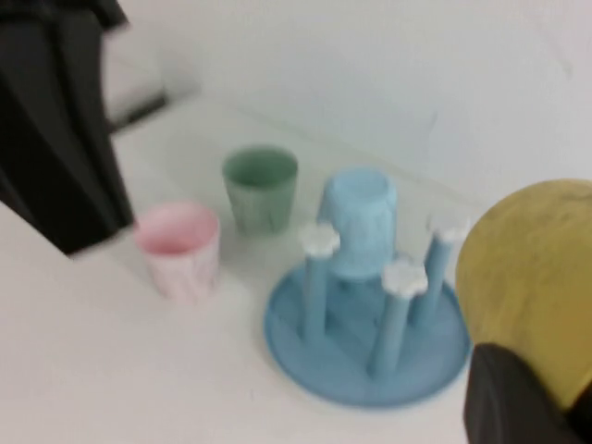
How much distance separates the camera from the point at x=127, y=63? A rough figure will do. I'd say 92cm.
Which is farther away in this picture, the point at x=303, y=396 or the point at x=26, y=253? The point at x=26, y=253 is further.
Compute the depth of the point at x=209, y=17 in camera coordinates. A rough figure will do. 74cm.
